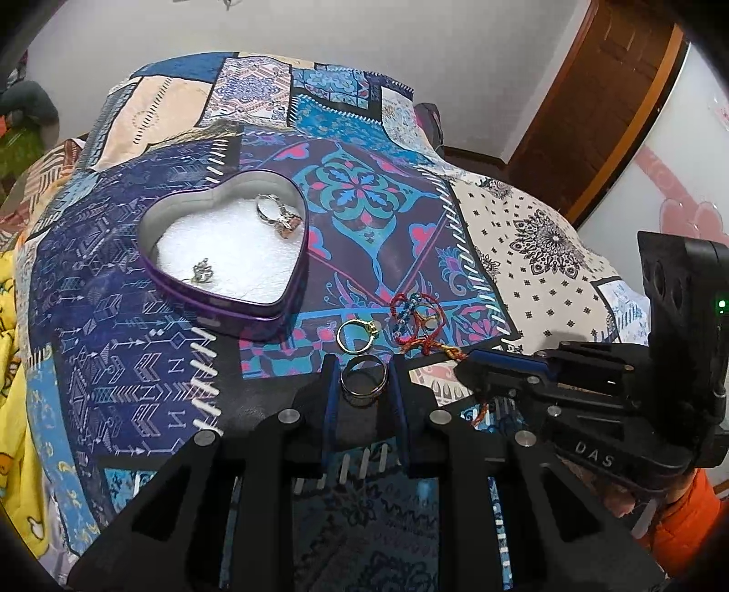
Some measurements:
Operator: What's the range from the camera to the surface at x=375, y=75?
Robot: 58.0 cm
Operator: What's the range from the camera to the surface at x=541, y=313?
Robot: 20.9 cm
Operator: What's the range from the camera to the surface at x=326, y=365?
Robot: 10.9 cm
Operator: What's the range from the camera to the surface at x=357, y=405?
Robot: 13.0 cm
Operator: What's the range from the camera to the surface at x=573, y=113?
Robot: 117.3 cm
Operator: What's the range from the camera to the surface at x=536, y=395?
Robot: 10.8 cm
